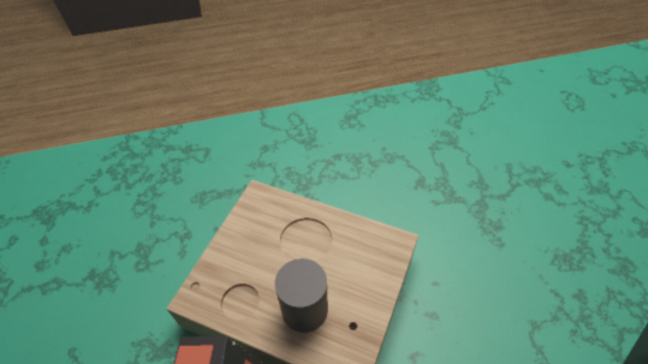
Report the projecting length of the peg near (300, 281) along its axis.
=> Approximately 1.7 inches
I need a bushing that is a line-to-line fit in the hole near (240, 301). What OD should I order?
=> Approximately 1.1 inches
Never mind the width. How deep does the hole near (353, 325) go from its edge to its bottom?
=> Approximately 0.4 inches
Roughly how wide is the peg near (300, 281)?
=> Approximately 1.3 inches
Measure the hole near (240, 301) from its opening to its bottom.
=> Approximately 0.2 inches
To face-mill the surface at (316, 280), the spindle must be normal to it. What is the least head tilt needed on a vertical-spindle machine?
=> Approximately 0 degrees
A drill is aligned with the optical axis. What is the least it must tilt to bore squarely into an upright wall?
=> Approximately 52 degrees
